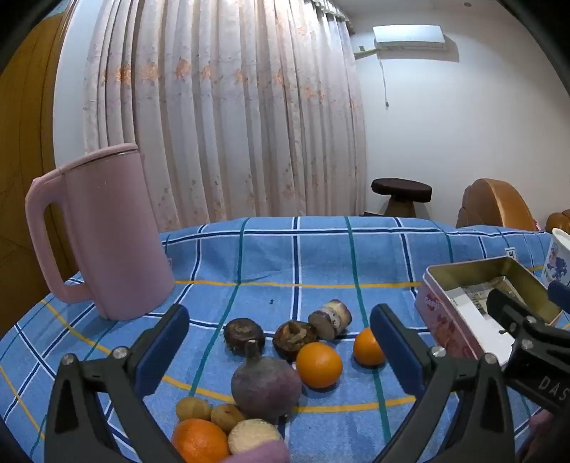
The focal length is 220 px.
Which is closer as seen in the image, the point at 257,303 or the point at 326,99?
the point at 257,303

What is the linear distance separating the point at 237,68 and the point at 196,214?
808 millimetres

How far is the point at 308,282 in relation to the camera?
0.274m

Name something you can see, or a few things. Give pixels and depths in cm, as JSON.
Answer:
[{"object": "orange", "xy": [319, 365], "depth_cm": 14.3}, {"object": "tin", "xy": [445, 321], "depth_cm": 15.3}]

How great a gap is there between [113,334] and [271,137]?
1.237m

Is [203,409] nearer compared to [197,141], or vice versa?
[203,409]

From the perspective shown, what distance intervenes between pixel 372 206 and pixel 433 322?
8.183 feet

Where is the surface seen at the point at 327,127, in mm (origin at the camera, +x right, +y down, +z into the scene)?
(417, -988, 1632)

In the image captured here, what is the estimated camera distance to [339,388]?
0.145 meters

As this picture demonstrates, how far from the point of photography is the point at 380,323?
0.092 meters

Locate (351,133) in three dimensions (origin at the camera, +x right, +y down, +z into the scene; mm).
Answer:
(723, -1088, 1876)

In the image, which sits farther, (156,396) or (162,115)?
(162,115)

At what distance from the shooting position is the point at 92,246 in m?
0.184

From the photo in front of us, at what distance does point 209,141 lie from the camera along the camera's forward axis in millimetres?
929

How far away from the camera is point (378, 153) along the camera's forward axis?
83.95 inches

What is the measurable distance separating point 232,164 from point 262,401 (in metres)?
1.117

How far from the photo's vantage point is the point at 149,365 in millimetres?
62

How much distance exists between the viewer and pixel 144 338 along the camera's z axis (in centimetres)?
7.1
